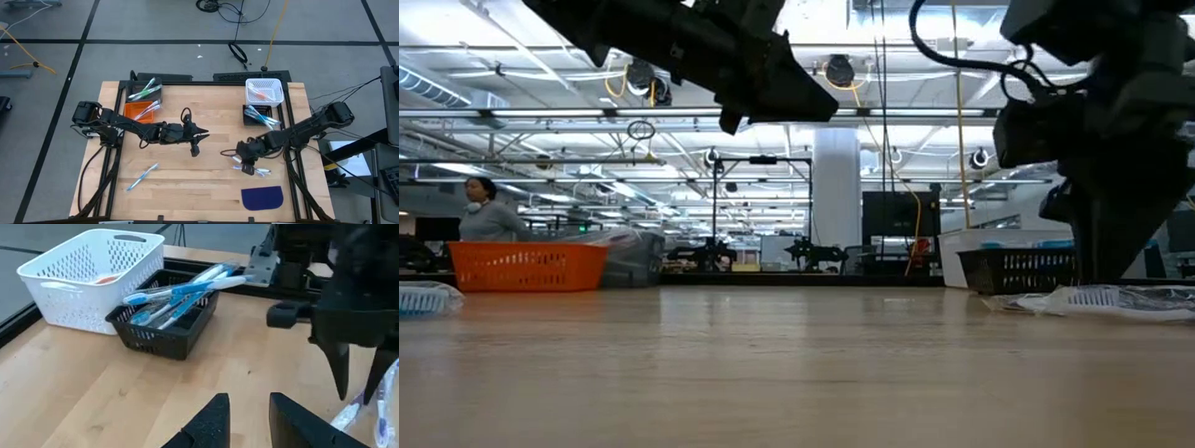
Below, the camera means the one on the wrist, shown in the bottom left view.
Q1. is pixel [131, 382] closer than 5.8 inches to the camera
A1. No.

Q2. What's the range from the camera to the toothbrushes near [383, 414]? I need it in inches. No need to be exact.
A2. 12 inches.

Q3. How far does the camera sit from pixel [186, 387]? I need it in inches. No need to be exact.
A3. 14 inches.

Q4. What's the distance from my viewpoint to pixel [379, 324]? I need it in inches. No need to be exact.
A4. 8 inches.

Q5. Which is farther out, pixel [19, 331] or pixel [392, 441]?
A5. Pixel [19, 331].

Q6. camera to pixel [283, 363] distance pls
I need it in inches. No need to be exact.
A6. 15 inches.

